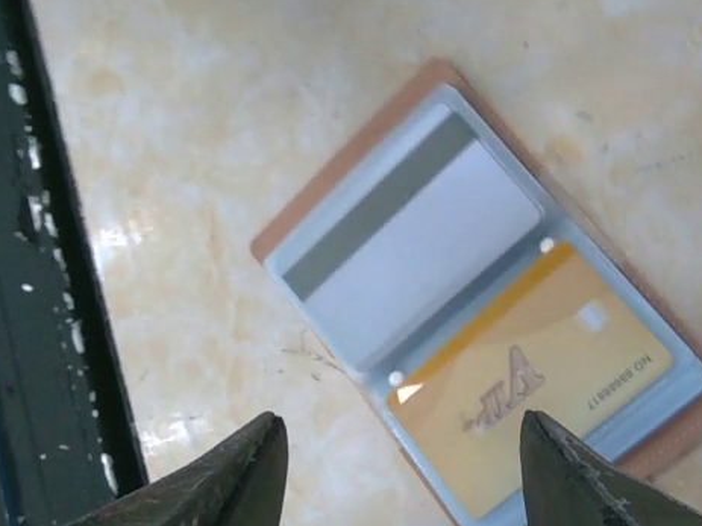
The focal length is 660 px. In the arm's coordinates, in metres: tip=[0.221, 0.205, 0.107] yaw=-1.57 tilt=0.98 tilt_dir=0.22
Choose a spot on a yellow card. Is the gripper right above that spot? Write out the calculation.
Yellow card: pixel (555, 353)
Where the gripper would land: (476, 414)
Error right in the image ≈ 0.027 m
Error up in the image ≈ 0.020 m
Image right, in the arm's axes = (cos(yaw), sin(yaw)) = (cos(-1.57), sin(-1.57)) = (0.001, -1.000)
Image up, in the arm's axes = (-sin(yaw), cos(yaw)) = (1.000, 0.001)
Move = error right × image right + error up × image up = 0.027 × (0.001, -1.000) + 0.020 × (1.000, 0.001) = (0.020, -0.027) m
New position = tip + move = (0.221, 0.205) + (0.020, -0.027) = (0.241, 0.178) m
Length of the move = √(0.020² + (-0.027)²) = 0.034 m
Lined up (within 0.02 m)? 0.034 ≥ 0.02, so no
